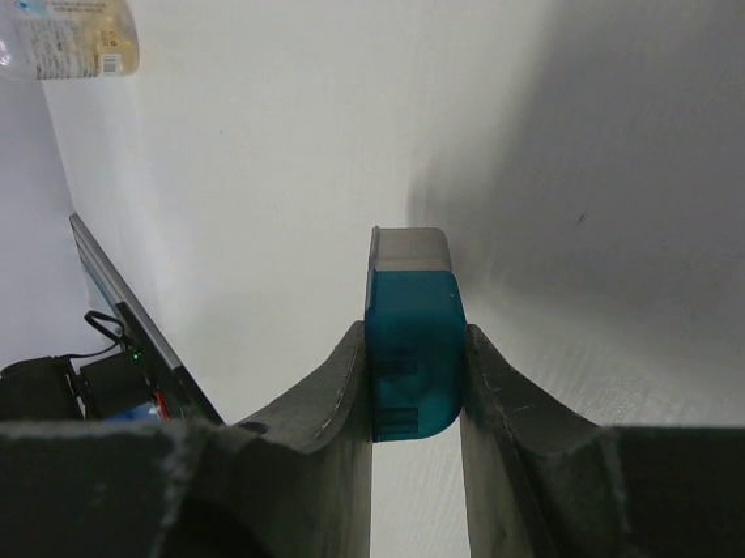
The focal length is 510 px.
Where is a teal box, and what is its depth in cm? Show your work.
Location: (416, 350)
Edge pixels: (365, 335), (466, 328)
Size in the image = sqrt((466 - 365)**2 + (335 - 328)**2) = 101 px
Actual size ~ 2.3 cm
Distance = focal length * actual size / size in the image = 510 * 2.3 / 101 = 11.6 cm
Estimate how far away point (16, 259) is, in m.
0.704
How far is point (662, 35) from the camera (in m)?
0.100
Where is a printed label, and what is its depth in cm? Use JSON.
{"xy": [59, 22], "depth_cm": 29.5}
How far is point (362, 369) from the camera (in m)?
0.109
